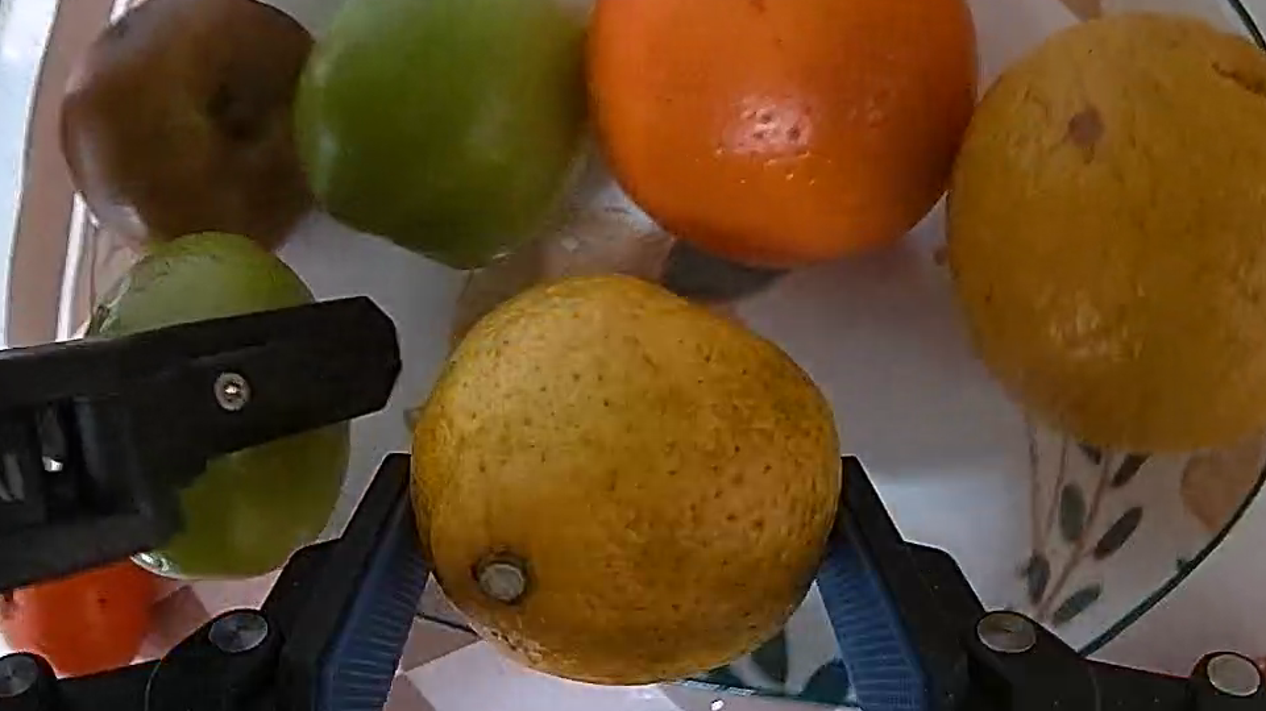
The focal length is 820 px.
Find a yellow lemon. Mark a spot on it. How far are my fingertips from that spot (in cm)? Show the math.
Where the fingertips would meet: pixel (626, 488), depth ≈ 12.9 cm
Yellow lemon: pixel (626, 477), depth ≈ 8.5 cm
Forward = object depth − fingertip depth = 8.5 − 12.9 = -4.4 cm
Right of the fingertips ≈ 0.0 cm
Down from the fingertips ≈ -1.4 cm
Straight-line distance = √(forward² + right² + down²) = √((-4.4)² + 0.0² + (-1.4)²) = 4.6 cm
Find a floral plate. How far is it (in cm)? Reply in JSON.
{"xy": [1140, 556], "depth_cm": 10.6}
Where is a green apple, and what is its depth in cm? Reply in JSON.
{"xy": [441, 94], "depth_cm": 12.6}
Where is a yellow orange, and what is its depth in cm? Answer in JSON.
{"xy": [1153, 232], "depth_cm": 7.5}
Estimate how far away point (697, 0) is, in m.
0.109
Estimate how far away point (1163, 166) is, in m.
0.074
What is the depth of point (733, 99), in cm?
10.8
